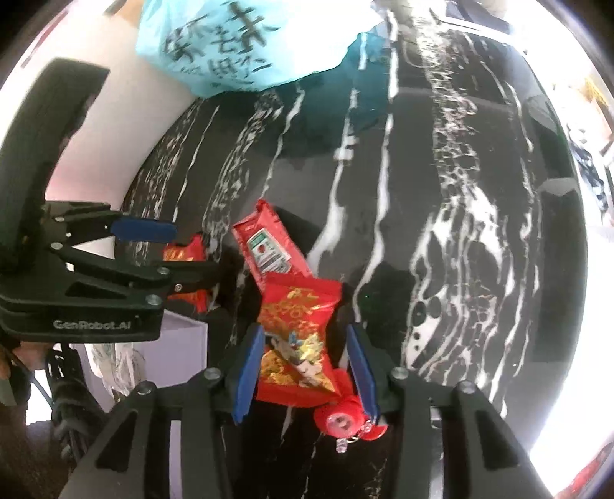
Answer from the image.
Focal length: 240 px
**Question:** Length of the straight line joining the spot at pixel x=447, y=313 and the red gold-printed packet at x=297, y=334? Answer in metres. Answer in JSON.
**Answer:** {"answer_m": 0.083}

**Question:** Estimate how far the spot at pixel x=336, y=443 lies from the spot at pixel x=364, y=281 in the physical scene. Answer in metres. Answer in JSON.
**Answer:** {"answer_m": 0.112}

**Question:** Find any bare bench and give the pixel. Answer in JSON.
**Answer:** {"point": null}

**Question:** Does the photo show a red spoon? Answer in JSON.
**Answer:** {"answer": false}

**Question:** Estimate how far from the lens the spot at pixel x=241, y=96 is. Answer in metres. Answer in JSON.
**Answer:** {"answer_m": 0.194}

